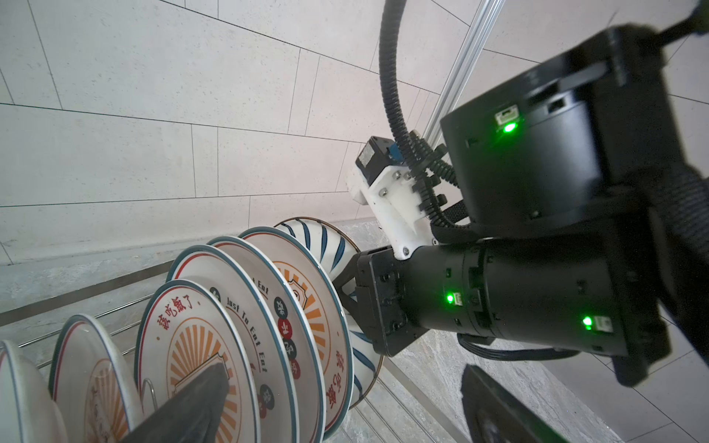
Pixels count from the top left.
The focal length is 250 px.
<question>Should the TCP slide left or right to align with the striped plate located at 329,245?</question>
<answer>left</answer>
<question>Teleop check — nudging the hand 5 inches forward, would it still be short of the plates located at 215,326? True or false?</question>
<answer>false</answer>
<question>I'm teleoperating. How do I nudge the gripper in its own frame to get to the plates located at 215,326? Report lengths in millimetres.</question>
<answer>97 millimetres left; 58 millimetres down; 84 millimetres forward</answer>
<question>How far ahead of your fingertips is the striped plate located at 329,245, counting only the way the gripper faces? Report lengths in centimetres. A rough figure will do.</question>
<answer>16 centimetres</answer>
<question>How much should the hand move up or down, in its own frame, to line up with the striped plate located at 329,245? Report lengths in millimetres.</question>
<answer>34 millimetres down</answer>
